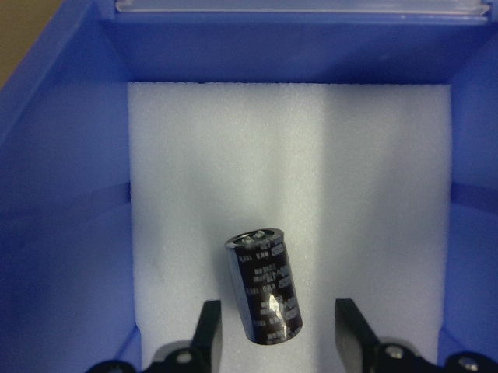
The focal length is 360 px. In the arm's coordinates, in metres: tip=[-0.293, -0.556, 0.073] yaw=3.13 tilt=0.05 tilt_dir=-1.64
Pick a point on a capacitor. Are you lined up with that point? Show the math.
Capacitor: pixel (258, 259)
Spot straight below the gripper: (275, 306)
Error right in the picture ≈ -0.008 m
Error up in the picture ≈ 0.023 m
Picture right, in the arm's axes = (cos(yaw), sin(yaw)) = (cos(3.13), sin(3.13)) = (-1.000, 0.012)
Picture up, in the arm's axes = (-sin(yaw), cos(yaw)) = (-0.012, -1.000)
Move = error right × picture right + error up × picture up = -0.008 × (-1.000, 0.012) + 0.023 × (-0.012, -1.000) = (0.008, -0.023) m
New position = tip + move = (-0.293, -0.556) + (0.008, -0.023) = (-0.285, -0.579) m
Distance to move = √(0.008² + (-0.023)²) = 0.024 m
Lined up (within 0.02 m)? 0.024 ≥ 0.02, so no
